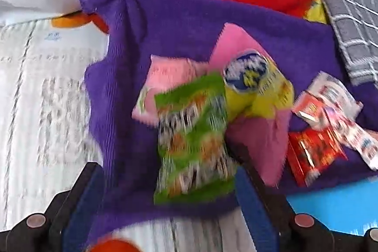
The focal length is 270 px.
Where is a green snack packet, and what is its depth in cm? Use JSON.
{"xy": [192, 141], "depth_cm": 15.8}
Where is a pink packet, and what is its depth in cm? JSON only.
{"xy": [170, 75], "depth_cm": 22.2}
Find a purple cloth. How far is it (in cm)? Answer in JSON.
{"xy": [174, 23], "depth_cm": 27.4}
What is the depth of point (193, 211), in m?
0.168
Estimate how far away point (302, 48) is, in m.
0.315
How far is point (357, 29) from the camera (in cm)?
29.2
